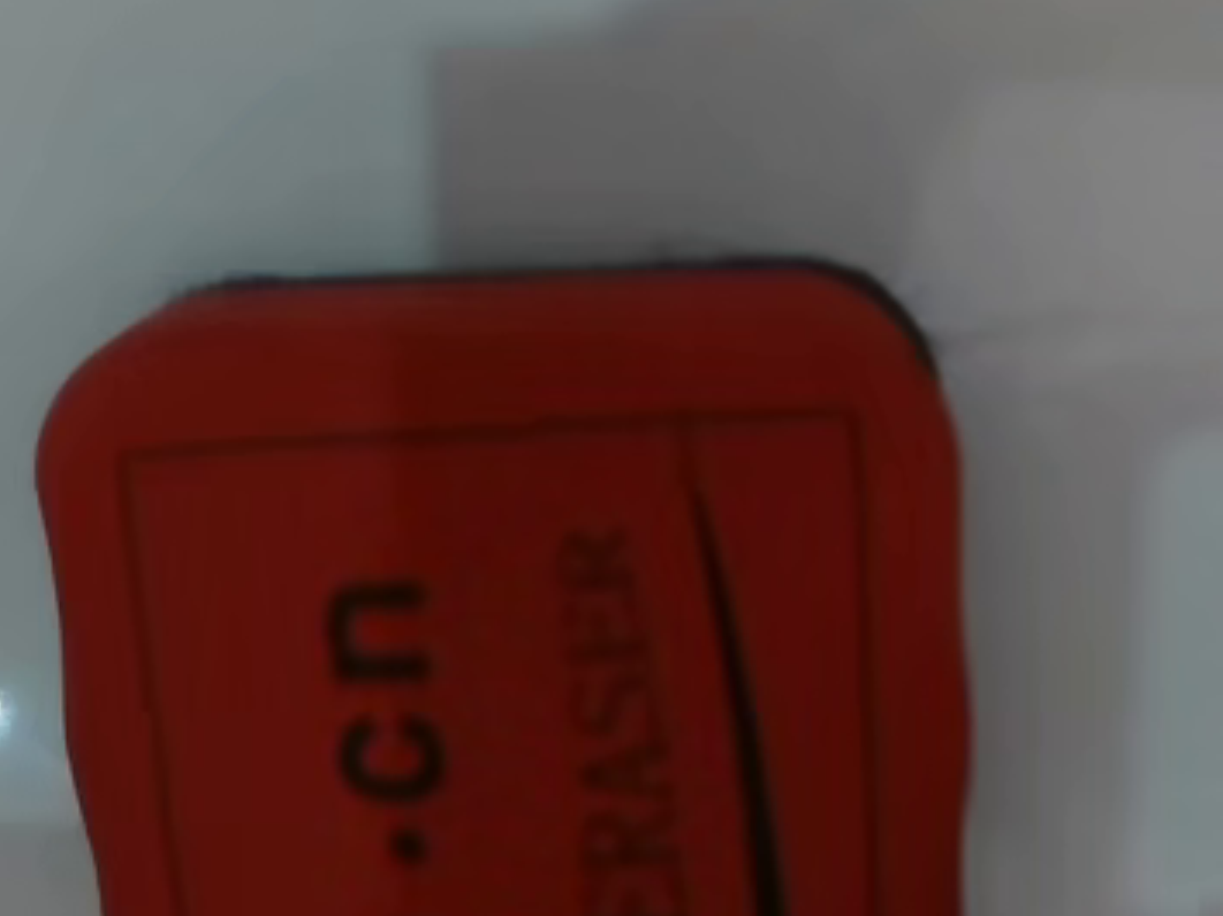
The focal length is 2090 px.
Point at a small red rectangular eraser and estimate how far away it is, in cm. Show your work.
Location: (506, 831)
Endpoints: (102, 901), (962, 870)
Size in pixels = sqrt((962 - 102)^2 + (901 - 870)^2) = 861 px
True size: about 5.5 cm
Distance from the camera = focal length * true size / size in pixels = 2090 * 5.5 / 861 = 13.4 cm
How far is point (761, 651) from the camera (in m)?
0.129
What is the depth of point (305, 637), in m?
0.131
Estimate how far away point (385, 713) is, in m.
0.132
